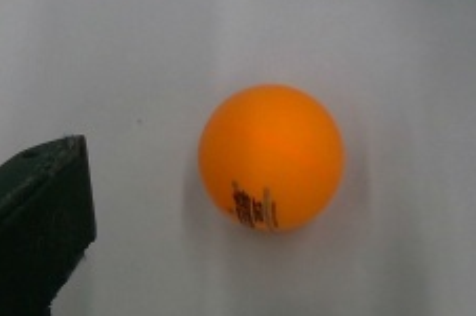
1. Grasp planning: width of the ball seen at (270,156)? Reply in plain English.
I'd put it at 3.9 centimetres.
